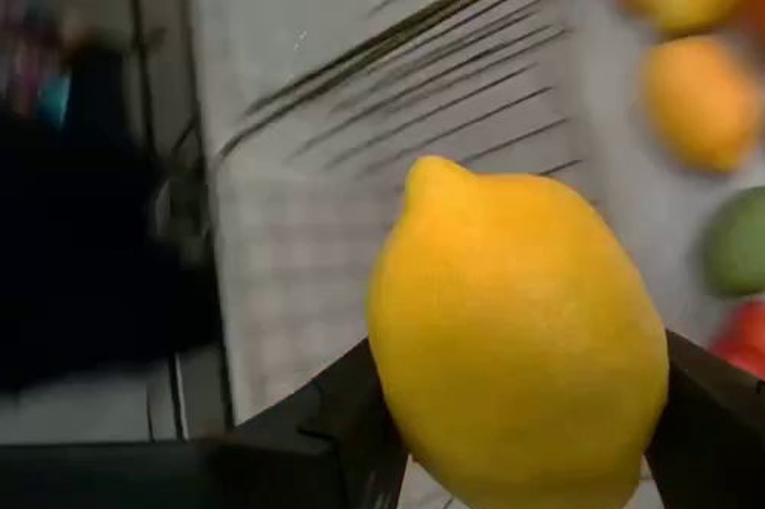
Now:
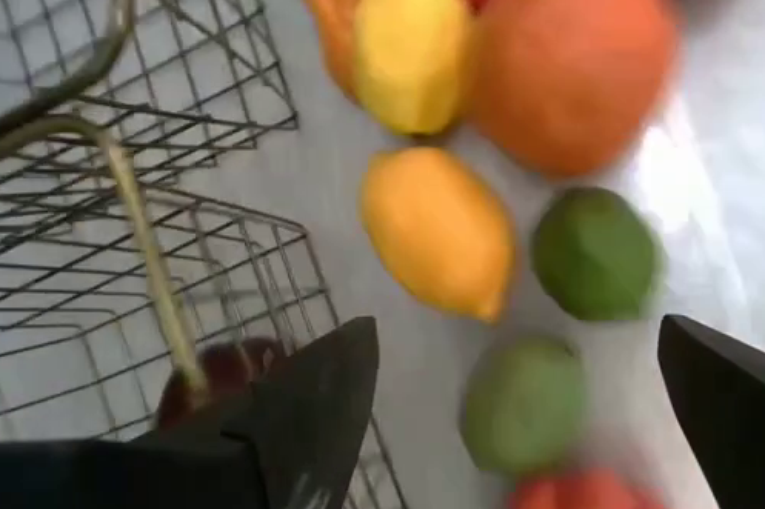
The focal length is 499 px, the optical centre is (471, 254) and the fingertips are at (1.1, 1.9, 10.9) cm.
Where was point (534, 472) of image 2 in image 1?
[753, 296]
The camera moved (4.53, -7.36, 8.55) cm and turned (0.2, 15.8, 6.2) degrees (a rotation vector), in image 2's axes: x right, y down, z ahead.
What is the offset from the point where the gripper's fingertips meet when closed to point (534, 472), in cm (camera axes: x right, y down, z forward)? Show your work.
Same point in image 1: (753, 296)
Lens distortion: small
Without the rotation = (753, 296) rotated by (-0.2, -15.8, -6.2) degrees = (595, 273)
Parallax in y = 273 − 472 = -199 px
Pixels from centre = 273 − 254 = 19 px
Depth = (focal length × move down − pixels from centre × move ahead) ÷ parallax = (499 × (-7.36) − 19 × 8.55) ÷ (-199) = (-3672.64 − 162.45) ÷ (-199) = -3835.09 ÷ (-199) = 19.3 cm
Right of the camera = (x − centre x) × depth ÷ focal length = (534 − 471) × 19.3 ÷ 499 = 2.4 cm
Down from the camera = (y − centre y) × depth ÷ focal length = (472 − 254) × 19.3 ÷ 499 = 8.4 cm
Offset = (right, down, depth) − fingertips = (2.4, 8.4, 19.3) − (1.1, 1.9, 10.9) = (1.3, 6.5, 8.4) cm
Between the fingers? no
